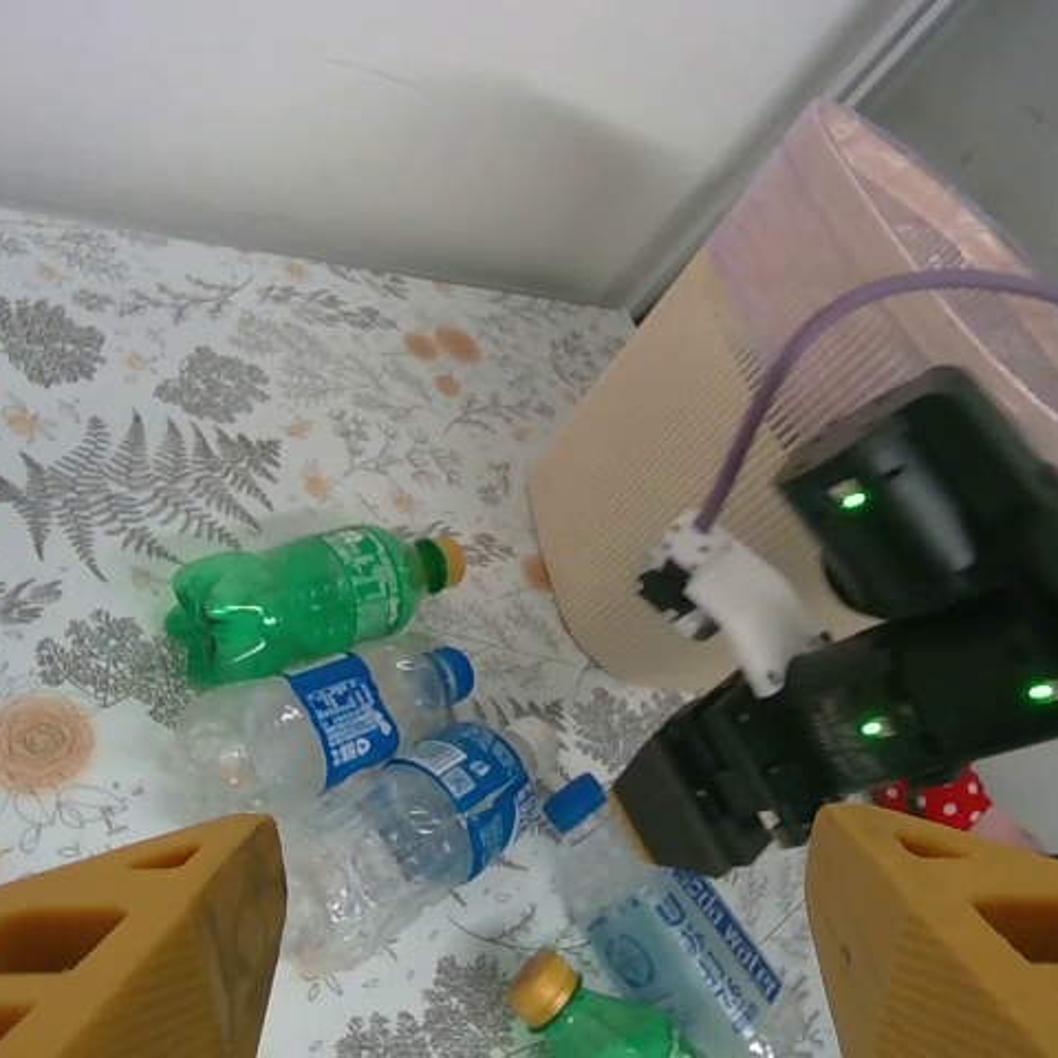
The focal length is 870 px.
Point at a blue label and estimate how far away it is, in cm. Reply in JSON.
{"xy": [340, 695], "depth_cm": 38.0}
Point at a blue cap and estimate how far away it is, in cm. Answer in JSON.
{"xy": [578, 799], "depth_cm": 44.8}
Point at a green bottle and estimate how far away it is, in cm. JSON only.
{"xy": [578, 1023], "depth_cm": 37.2}
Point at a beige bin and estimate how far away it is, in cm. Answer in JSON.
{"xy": [843, 210], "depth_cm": 40.2}
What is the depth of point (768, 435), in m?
0.438
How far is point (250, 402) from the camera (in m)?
0.523
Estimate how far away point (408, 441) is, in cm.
58.5
